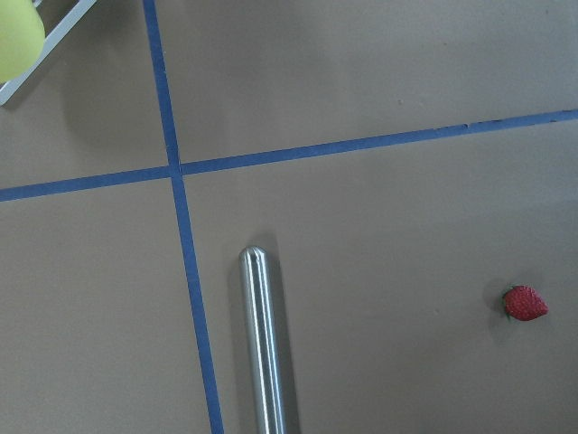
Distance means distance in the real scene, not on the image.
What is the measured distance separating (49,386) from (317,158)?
0.939 feet

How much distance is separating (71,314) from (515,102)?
1.420 ft

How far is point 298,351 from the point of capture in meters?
0.358

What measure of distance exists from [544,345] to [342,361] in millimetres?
191

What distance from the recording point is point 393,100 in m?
0.379

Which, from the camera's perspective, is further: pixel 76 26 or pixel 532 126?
pixel 532 126

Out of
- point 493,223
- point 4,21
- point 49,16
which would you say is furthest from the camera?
point 493,223

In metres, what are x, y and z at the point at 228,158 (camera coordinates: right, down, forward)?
(-0.052, -0.052, 0.357)

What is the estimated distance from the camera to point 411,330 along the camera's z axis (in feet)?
1.220

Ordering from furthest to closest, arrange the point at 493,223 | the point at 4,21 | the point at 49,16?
the point at 493,223
the point at 49,16
the point at 4,21

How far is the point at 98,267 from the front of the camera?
34.0 centimetres

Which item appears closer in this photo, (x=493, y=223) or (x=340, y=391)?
(x=340, y=391)

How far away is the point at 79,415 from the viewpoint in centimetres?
33.4

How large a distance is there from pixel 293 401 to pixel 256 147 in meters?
0.218

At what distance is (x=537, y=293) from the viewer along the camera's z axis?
0.389 meters

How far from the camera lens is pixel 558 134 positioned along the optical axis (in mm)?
398

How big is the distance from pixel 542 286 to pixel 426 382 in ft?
0.463

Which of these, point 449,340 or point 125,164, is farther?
point 449,340

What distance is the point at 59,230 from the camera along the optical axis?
338mm

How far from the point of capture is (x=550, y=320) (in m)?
0.389

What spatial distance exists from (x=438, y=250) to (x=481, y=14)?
22.7 cm

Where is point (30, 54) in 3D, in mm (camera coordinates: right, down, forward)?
(-163, -104, 263)

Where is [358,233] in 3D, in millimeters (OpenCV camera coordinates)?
(60, 13, 369)
